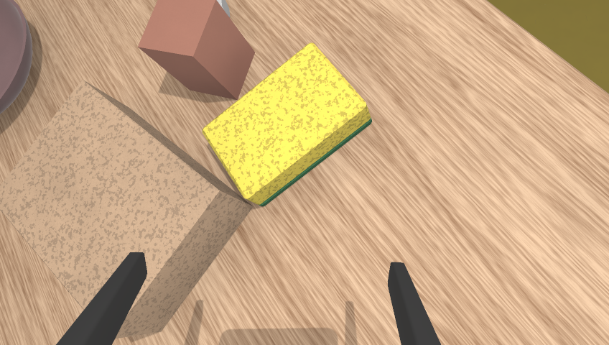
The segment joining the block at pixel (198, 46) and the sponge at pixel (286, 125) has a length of 0.071 metres.
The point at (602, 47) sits 1.143 metres from the camera.
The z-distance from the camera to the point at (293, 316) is 0.251 metres.
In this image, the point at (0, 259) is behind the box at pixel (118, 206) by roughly 0.079 metres.
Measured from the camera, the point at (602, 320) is 0.207 metres away.
